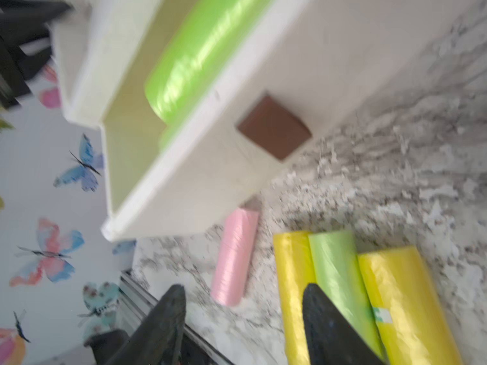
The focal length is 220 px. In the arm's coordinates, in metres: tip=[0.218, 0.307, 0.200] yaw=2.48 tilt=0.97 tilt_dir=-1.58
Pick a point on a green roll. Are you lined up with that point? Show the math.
Green roll: at (333, 247)
Where the gripper would land if lowered straight down: (346, 264)
Offset right in the picture ~ -0.009 m
Offset up in the picture ~ 0.013 m
Picture right, in the arm's axes = (cos(yaw), sin(yaw)) = (cos(2.48), sin(2.48)) = (-0.789, 0.614)
Picture up, in the arm's axes = (-sin(yaw), cos(yaw)) = (-0.614, -0.789)
Move = offset right * picture right + offset up * picture up = -0.009 * (-0.789, 0.614) + 0.013 * (-0.614, -0.789) = (-0.001, -0.016) m
Goal = tip + move = (0.218, 0.307) + (-0.001, -0.016) = (0.217, 0.291) m
Distance to move = sqrt((-0.001)**2 + (-0.016)**2) = 0.016 m
Lined up (within 0.02 m)? 0.016 < 0.02, so yes
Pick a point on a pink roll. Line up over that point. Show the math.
Pink roll: at (230, 274)
Where the gripper would land if lowered straight down: (346, 264)
Offset right in the picture ~ -0.159 m
Offset up in the picture ~ -0.027 m
Picture right, in the arm's axes = (cos(yaw), sin(yaw)) = (cos(2.48), sin(2.48)) = (-0.789, 0.614)
Picture up, in the arm's axes = (-sin(yaw), cos(yaw)) = (-0.614, -0.789)
Move = offset right * picture right + offset up * picture up = -0.159 * (-0.789, 0.614) + (-0.027) * (-0.614, -0.789) = (0.142, -0.076) m
Goal = tip + move = (0.218, 0.307) + (0.142, -0.076) = (0.360, 0.231) m
Distance to move = sqrt(0.142**2 + (-0.076)**2) = 0.161 m
Lined up before the move (within 0.02 m)? 0.161 >= 0.02, so no
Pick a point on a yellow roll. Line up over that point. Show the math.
Yellow roll: at (415, 333)
Where the gripper would land if lowered straight down: (346, 264)
Offset right in the picture ~ 0.045 m
Offset up in the picture ~ -0.045 m
Picture right, in the arm's axes = (cos(yaw), sin(yaw)) = (cos(2.48), sin(2.48)) = (-0.789, 0.614)
Picture up, in the arm's axes = (-sin(yaw), cos(yaw)) = (-0.614, -0.789)
Move = offset right * picture right + offset up * picture up = 0.045 * (-0.789, 0.614) + (-0.045) * (-0.614, -0.789) = (-0.008, 0.063) m
Goal = tip + move = (0.218, 0.307) + (-0.008, 0.063) = (0.210, 0.370) m
Distance to move = sqrt((-0.008)**2 + 0.063**2) = 0.064 m
Lined up before the move (within 0.02 m)? 0.064 >= 0.02, so no
